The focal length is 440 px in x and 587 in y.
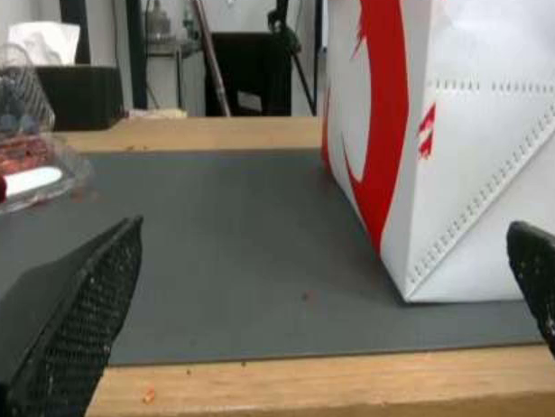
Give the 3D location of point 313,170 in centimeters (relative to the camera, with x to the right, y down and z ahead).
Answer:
(4.3, -3.4, 51.3)

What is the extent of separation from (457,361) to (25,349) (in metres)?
0.186

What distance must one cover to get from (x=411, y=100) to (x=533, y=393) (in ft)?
0.401

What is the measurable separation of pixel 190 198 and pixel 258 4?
2.525 m

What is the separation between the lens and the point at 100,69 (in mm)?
721

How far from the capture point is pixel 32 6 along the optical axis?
0.902 meters

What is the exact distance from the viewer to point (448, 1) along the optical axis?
21.4cm

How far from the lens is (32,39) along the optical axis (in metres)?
0.735

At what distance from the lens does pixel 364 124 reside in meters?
0.308

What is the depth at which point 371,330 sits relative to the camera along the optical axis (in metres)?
0.228

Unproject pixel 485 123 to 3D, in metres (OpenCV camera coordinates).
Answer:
(0.109, -0.034, 0.227)

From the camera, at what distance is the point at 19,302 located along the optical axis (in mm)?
86

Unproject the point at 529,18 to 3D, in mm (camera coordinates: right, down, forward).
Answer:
(127, -72, 216)

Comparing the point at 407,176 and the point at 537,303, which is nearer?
the point at 537,303

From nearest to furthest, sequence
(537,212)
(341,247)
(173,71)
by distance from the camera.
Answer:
(537,212) < (341,247) < (173,71)

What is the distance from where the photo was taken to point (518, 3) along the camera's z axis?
0.214m

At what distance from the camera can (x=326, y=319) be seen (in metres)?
0.240

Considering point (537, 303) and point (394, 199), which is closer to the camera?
point (537, 303)

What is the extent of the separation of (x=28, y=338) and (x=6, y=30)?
0.920 m

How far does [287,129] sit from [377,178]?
469 mm

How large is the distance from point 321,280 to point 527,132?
0.438 feet

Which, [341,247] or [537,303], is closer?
[537,303]

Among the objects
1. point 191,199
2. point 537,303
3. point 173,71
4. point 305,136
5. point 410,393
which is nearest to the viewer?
point 537,303
